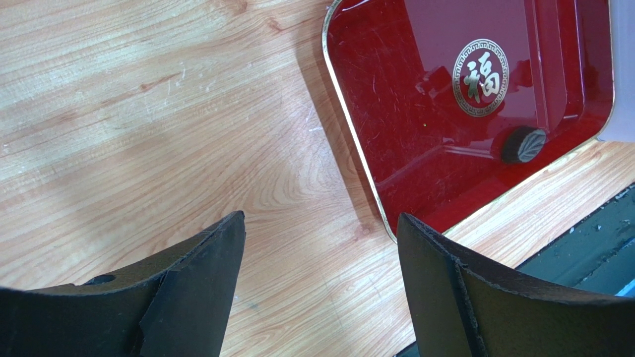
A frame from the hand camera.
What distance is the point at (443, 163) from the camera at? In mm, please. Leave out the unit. 238
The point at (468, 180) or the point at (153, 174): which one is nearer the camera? point at (153, 174)
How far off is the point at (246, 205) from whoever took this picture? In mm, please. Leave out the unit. 192
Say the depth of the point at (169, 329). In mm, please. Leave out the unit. 76
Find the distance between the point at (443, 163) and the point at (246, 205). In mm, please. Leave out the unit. 144
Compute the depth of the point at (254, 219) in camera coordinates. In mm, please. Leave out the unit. 195
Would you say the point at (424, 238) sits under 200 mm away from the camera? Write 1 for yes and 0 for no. 1
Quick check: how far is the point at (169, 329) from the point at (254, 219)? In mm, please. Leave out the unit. 120
